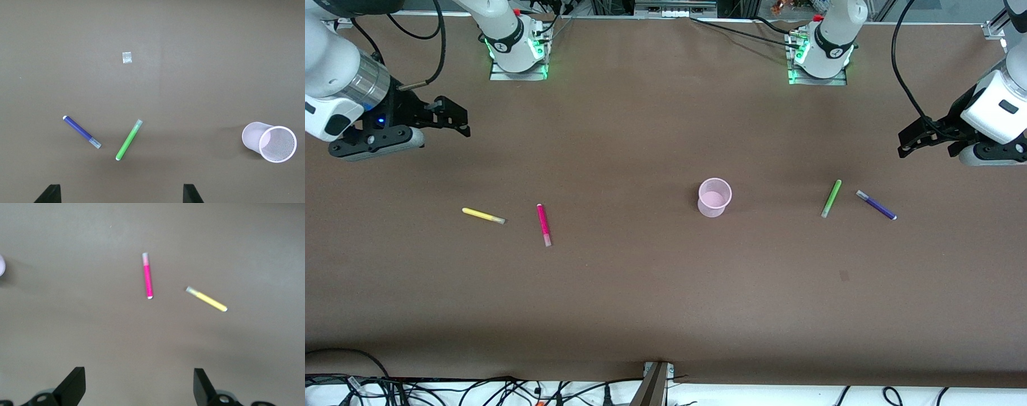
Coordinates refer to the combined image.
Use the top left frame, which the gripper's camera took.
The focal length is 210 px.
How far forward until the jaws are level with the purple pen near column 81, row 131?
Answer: Roughly 41.6 centimetres.
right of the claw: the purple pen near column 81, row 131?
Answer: No.
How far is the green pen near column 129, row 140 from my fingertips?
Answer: Roughly 41.7 centimetres.
